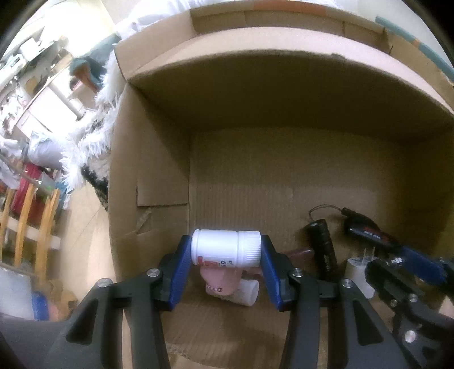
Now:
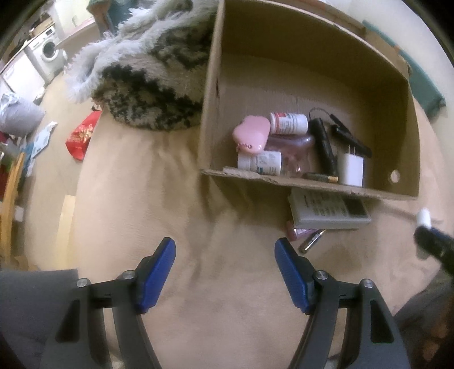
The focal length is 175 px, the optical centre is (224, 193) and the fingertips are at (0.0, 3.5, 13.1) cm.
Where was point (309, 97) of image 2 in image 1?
[312, 183]
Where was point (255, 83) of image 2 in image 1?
[233, 175]
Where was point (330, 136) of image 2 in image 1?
[337, 240]
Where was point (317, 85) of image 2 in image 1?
[326, 157]
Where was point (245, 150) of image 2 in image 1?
[214, 293]
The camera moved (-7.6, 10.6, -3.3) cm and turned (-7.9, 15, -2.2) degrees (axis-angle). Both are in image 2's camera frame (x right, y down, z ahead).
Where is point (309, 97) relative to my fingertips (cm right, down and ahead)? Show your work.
Match in image 1: (312, 183)
Lens distortion: too large to triangulate
Depth ≈ 20.0 cm
Right of the camera ≈ 12.0 cm
Down from the camera ≈ -13.5 cm
Offset = (right, down, depth) - fingertips = (12.0, -13.5, 20.0) - (0.0, 3.5, 13.1) = (12.0, -17.0, 6.9) cm
Between the fingers? no
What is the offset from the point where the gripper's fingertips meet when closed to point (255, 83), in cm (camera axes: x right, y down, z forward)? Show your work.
Match in image 1: (233, 175)
Lens distortion: too large to triangulate
Depth ≈ 19.7 cm
Right of the camera ≈ 4.1 cm
Down from the camera ≈ -14.6 cm
Offset = (right, down, depth) - fingertips = (4.1, -14.6, 19.7) - (0.0, 3.5, 13.1) = (4.1, -18.1, 6.6) cm
Between the fingers? no
